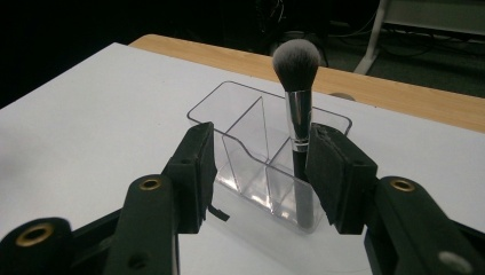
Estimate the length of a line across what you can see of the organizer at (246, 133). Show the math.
True size ≈ 15.4 cm
Edge pixels: (225, 83), (288, 225)
Size in the image = √((288 - 225)² + (225 - 83)²) = 155 px
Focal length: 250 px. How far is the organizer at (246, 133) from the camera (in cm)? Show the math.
Depth = focal length · true size / size in the image = 250 · 15.4 / 155 = 24.8 cm
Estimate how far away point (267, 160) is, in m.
0.301
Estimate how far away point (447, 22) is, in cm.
124.7
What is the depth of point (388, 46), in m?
1.698
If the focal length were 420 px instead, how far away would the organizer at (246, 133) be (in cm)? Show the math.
Depth = focal length · true size / size in the image = 420 · 15.4 / 155 = 41.7 cm
